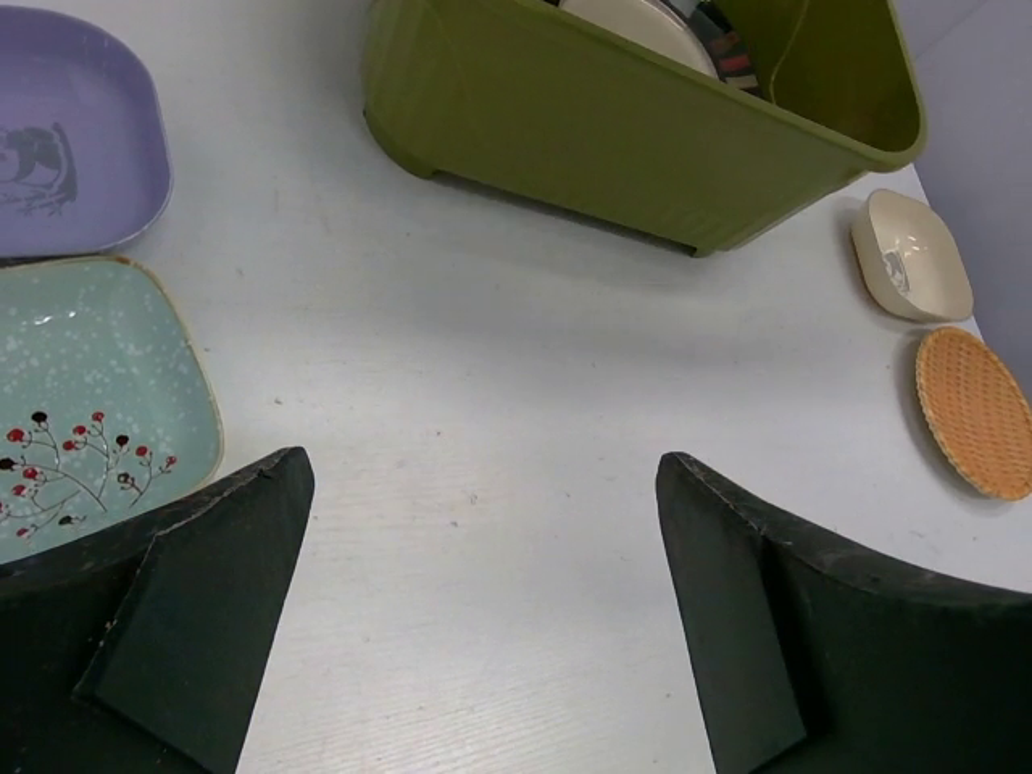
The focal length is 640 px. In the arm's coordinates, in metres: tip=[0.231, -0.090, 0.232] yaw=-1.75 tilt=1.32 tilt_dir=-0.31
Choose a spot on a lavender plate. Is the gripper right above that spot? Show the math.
Lavender plate: pixel (84, 152)
Where the gripper would land: (308, 572)
Gap right in the image ≈ -0.150 m
Gap up in the image ≈ 0.214 m
Image right, in the arm's axes = (cos(yaw), sin(yaw)) = (cos(-1.75), sin(-1.75)) = (-0.178, -0.984)
Image up, in the arm's axes = (-sin(yaw), cos(yaw)) = (0.984, -0.178)
Move = gap right × image right + gap up × image up = -0.150 × (-0.178, -0.984) + 0.214 × (0.984, -0.178) = (0.237, 0.110) m
Goal = tip + move = (0.231, -0.090) + (0.237, 0.110) = (0.468, 0.020) m
Distance to move = √(0.237² + 0.110²) = 0.261 m
Lined up (within 0.02 m)? 0.261 ≥ 0.02, so no
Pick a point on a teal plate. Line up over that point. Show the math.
Teal plate: pixel (108, 415)
Where the gripper would land: (308, 572)
Gap right in the image ≈ -0.105 m
Gap up in the image ≈ 0.066 m
Image right, in the arm's axes = (cos(yaw), sin(yaw)) = (cos(-1.75), sin(-1.75)) = (-0.178, -0.984)
Image up, in the arm's axes = (-sin(yaw), cos(yaw)) = (0.984, -0.178)
Move = gap right × image right + gap up × image up = -0.105 × (-0.178, -0.984) + 0.066 × (0.984, -0.178) = (0.084, 0.092) m
Goal = tip + move = (0.231, -0.090) + (0.084, 0.092) = (0.315, 0.002) m
Distance to move = √(0.084² + 0.092²) = 0.125 m
Already lined up (within 0.02 m)? 0.125 ≥ 0.02, so no
